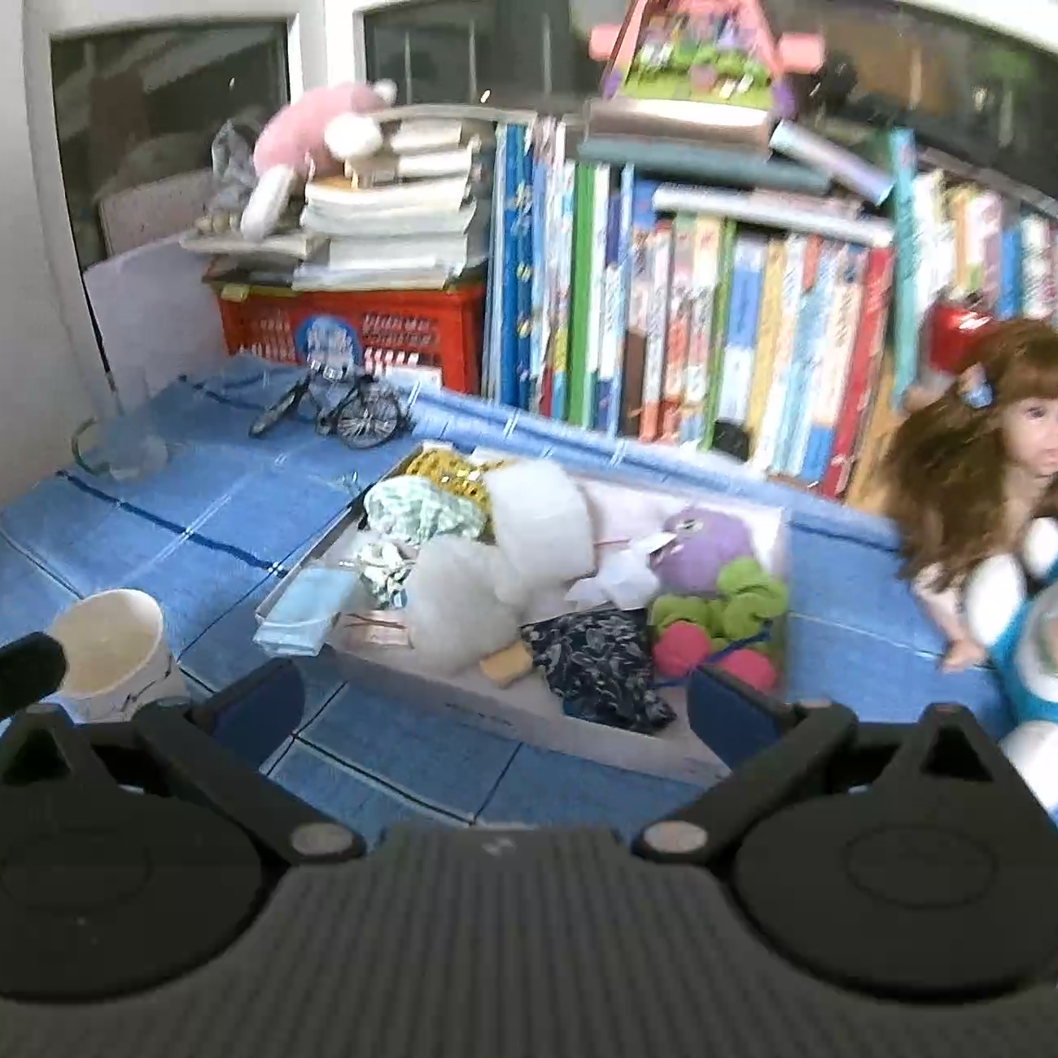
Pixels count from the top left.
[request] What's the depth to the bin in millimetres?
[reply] approximately 268 millimetres
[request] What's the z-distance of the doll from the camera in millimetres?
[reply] approximately 304 millimetres
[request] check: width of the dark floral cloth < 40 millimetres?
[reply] no
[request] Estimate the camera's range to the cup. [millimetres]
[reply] approximately 273 millimetres
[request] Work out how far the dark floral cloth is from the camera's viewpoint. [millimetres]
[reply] approximately 312 millimetres
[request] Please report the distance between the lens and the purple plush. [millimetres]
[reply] approximately 382 millimetres
